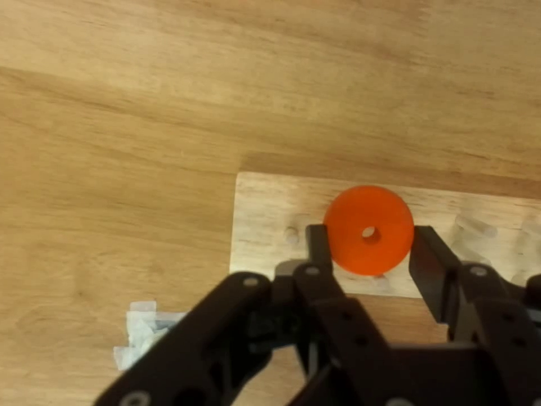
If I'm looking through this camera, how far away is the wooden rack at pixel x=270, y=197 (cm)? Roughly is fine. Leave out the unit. 19
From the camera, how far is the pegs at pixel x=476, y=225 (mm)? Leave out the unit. 185
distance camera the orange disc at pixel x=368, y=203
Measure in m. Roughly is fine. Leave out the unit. 0.16
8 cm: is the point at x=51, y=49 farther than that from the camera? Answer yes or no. yes
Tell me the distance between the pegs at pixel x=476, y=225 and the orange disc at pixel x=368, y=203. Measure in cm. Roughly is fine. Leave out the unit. 6
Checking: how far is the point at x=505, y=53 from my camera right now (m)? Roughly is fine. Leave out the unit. 0.19
